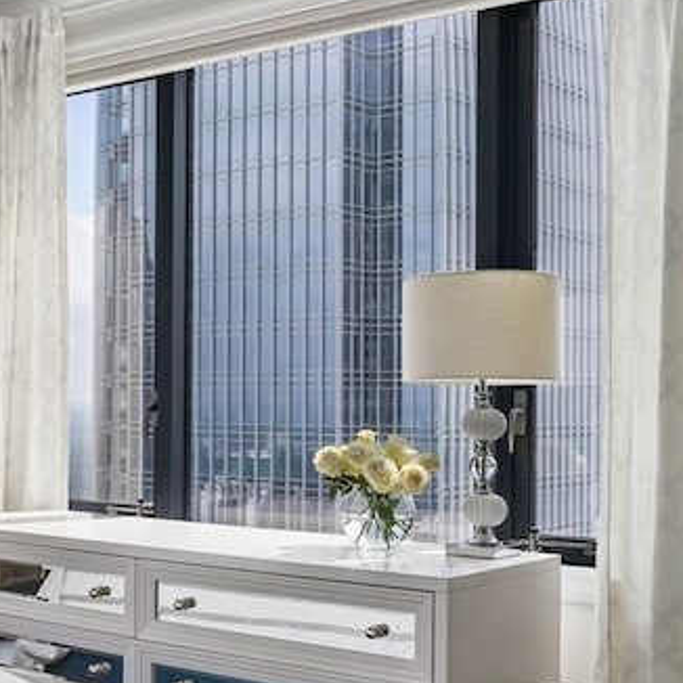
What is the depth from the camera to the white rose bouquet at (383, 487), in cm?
304.7
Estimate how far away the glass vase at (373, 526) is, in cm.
306.2
